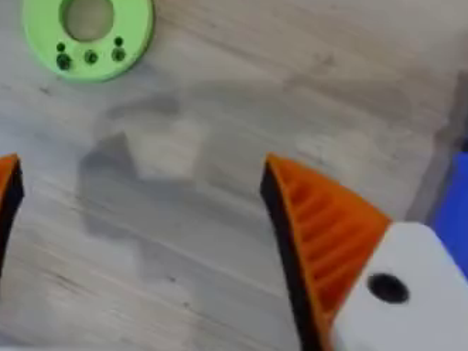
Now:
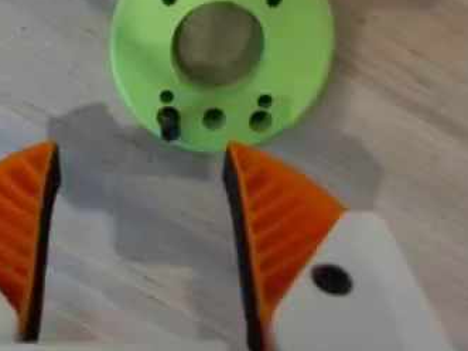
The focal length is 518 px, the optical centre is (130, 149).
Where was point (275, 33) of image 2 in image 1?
[117, 0]
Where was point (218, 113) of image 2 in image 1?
[94, 54]
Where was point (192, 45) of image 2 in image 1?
[76, 22]
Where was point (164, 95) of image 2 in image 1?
[59, 46]
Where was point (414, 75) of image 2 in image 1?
[207, 22]
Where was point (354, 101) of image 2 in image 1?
[177, 43]
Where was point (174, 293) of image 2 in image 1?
[89, 199]
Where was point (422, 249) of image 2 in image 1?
[241, 135]
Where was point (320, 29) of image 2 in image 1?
out of view
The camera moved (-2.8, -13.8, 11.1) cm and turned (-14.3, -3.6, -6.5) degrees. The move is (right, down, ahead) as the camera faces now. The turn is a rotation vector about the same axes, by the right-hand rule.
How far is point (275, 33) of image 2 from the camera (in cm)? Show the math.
Match in image 1: (117, 0)
Lens distortion: small
With the camera's turn undone = (117, 0) rotated by (14.3, 3.6, 6.5) degrees = (177, -153)
Parallax in y = -153 - 33 = -186 px
Pixels from centre = -153 - 149 = -302 px
Depth = (focal length * move down - pixels from centre * move ahead) / parallax = (518 * (-13.8) - (-302) * 11.1) / (-186) = (-7148.4 - (-3352.2)) / (-186) = -3796.2 / (-186) = 20.4 cm
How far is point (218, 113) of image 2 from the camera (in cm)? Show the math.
Match in image 1: (94, 54)
Lens distortion: small
With the camera's turn undone = (94, 54) rotated by (14.3, 3.6, 6.5) degrees = (145, -91)
Parallax in y = -91 - 113 = -204 px
Pixels from centre = -91 - 149 = -240 px
Depth = (focal length * move down - pixels from centre * move ahead) / parallax = (518 * (-13.8) - (-240) * 11.1) / (-204) = (-7148.4 - (-2664)) / (-204) = -4484.4 / (-204) = 22.0 cm
